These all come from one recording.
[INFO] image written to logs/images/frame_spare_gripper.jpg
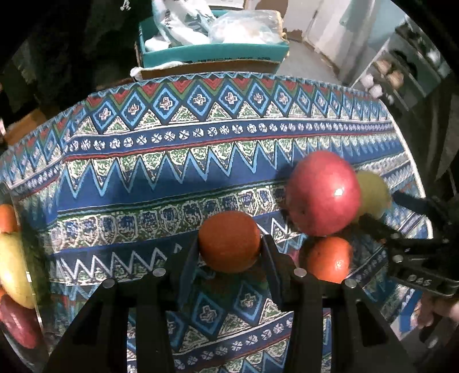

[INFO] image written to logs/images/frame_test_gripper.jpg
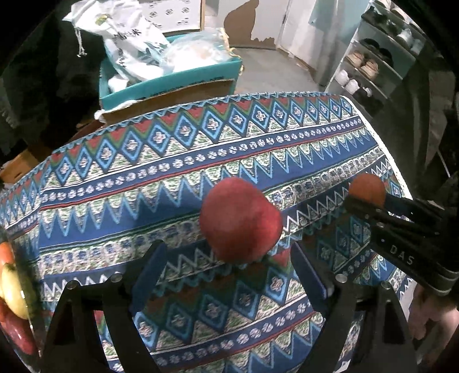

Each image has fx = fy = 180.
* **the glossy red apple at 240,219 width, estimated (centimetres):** 6.7
